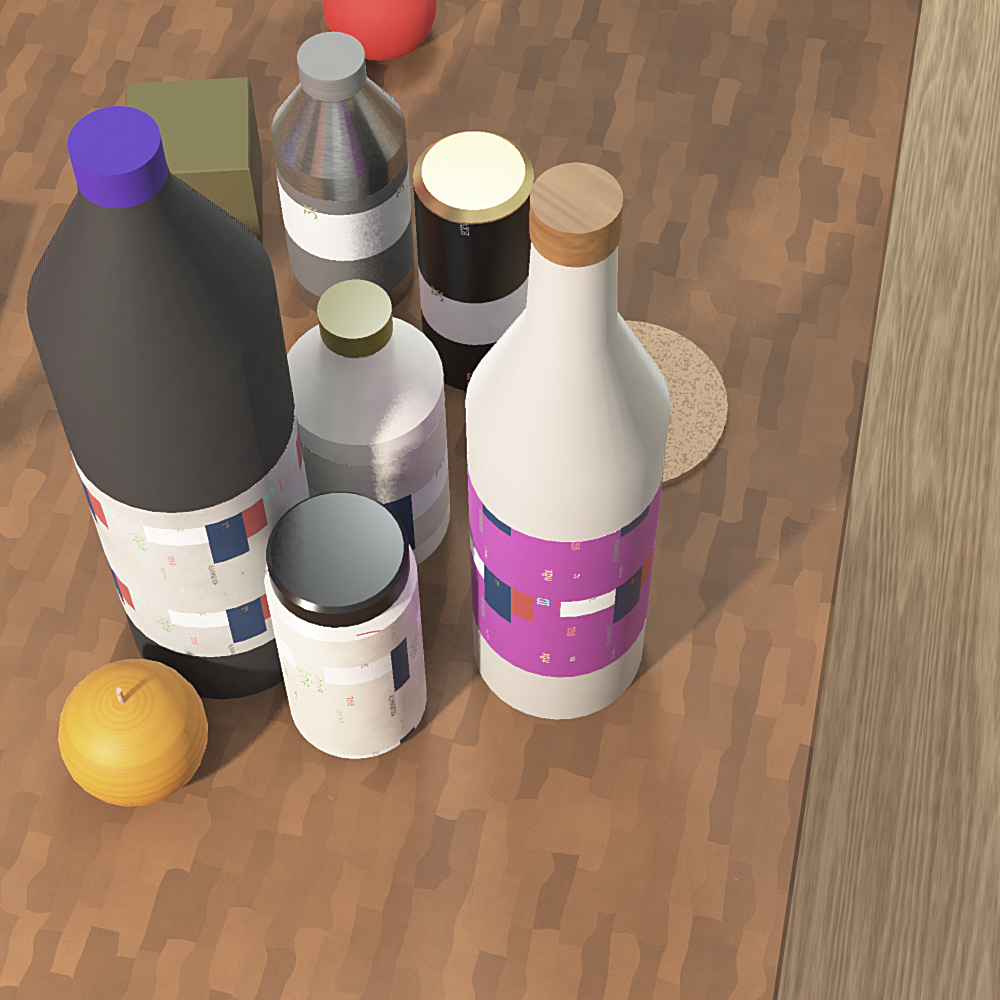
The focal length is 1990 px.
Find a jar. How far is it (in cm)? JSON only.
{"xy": [347, 623], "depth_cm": 76.3}
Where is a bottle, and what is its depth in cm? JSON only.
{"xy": [374, 410], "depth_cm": 81.8}
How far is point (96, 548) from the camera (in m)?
0.923
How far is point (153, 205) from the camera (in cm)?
65.3
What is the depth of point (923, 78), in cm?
233.0
